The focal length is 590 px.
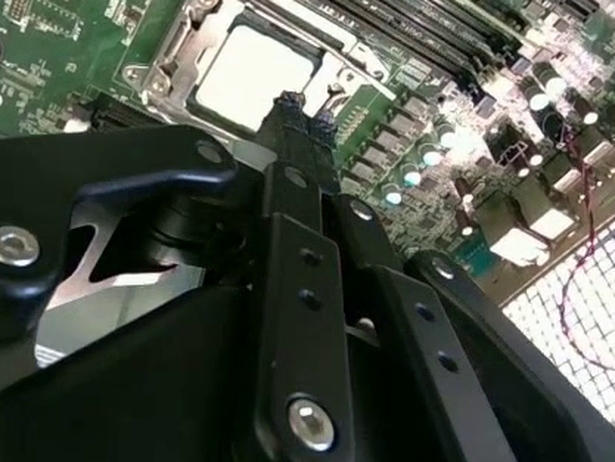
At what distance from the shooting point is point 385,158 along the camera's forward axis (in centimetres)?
28.7

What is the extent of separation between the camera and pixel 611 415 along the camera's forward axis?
0.782 ft

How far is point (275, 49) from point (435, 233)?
140 mm

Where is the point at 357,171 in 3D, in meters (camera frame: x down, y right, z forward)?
(-0.029, 0.024, 0.284)

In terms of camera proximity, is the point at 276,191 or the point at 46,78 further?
the point at 46,78

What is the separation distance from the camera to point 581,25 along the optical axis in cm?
24.7

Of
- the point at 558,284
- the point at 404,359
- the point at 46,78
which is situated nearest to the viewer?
the point at 404,359

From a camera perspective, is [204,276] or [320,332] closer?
[320,332]

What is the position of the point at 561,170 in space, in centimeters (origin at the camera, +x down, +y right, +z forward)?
(-2.9, 11.8, 28.4)

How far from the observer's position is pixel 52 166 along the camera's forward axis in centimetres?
8.6

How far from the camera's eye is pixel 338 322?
0.08m

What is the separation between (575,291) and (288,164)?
197 millimetres

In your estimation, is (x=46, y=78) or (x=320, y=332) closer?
(x=320, y=332)

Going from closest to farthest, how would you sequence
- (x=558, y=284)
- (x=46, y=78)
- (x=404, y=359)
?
(x=404, y=359)
(x=46, y=78)
(x=558, y=284)

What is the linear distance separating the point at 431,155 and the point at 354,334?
0.643 ft

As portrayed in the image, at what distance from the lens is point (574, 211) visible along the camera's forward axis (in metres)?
0.29

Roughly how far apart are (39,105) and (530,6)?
0.22 meters

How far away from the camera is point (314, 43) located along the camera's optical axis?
243 mm

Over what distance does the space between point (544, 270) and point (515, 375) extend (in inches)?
8.10

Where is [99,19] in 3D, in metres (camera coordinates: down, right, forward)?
(-0.089, -0.088, 0.234)

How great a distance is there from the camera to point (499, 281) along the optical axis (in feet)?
1.03

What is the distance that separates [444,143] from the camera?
27.4 cm

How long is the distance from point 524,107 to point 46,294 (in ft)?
0.82
